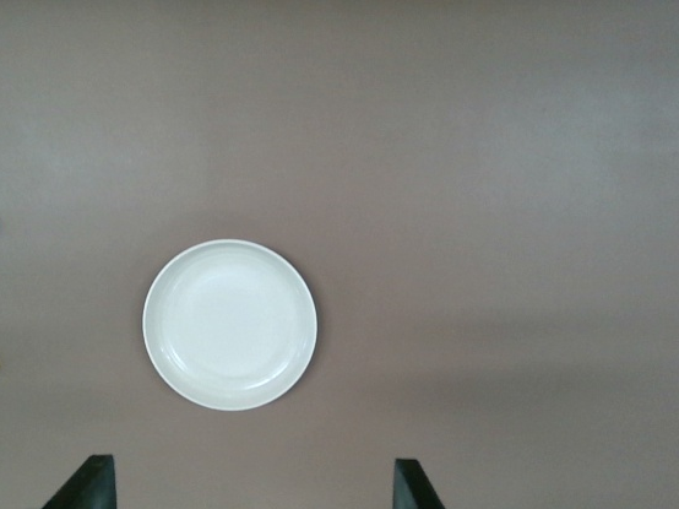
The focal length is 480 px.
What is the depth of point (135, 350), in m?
0.57
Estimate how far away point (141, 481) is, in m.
0.60
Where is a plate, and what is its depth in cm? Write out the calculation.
Location: (231, 313)
Opposite edges: (142, 325), (316, 325)
Size in pixels = 316 − 142 = 174 px
Real size ≈ 19.9 cm
Depth = focal length × real size ÷ size in pixels = 480 × 19.9 ÷ 174 = 54.9 cm
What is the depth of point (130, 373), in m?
0.58
